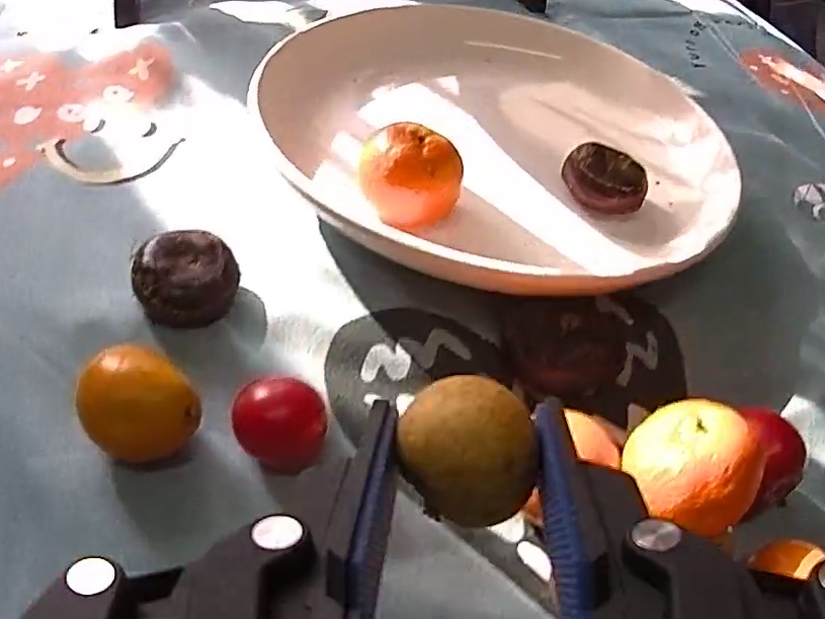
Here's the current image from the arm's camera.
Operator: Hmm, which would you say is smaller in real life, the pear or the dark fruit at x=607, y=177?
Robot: The pear.
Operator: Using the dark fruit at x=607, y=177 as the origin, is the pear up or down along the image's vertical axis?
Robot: Down.
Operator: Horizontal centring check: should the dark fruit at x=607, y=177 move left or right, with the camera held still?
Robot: Left.
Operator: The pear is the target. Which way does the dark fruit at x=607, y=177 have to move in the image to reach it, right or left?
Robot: Left.
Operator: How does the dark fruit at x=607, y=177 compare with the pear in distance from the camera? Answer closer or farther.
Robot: Farther.
